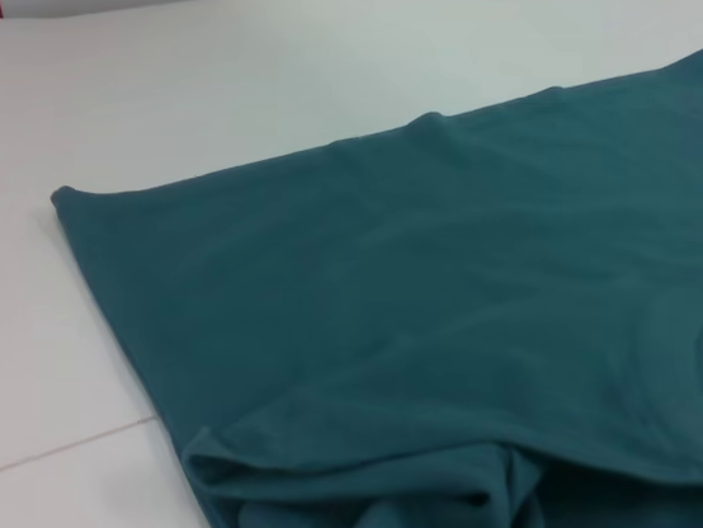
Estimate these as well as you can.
1. Estimate depth: the surface at (x=399, y=331).
0.361 meters
2. depth of the surface at (x=133, y=523)
0.274 meters
3. What is the distance between the surface at (x=674, y=283) and the surface at (x=509, y=185), measured point to point?
0.123 meters
4. For this image, determine the depth of the surface at (x=649, y=340).
0.355 meters
5. Is the surface at (x=674, y=283) or the surface at (x=124, y=439) the nearer one?
the surface at (x=124, y=439)
6. From where this photo was taken, how far away is the surface at (x=100, y=414)?
0.319 meters
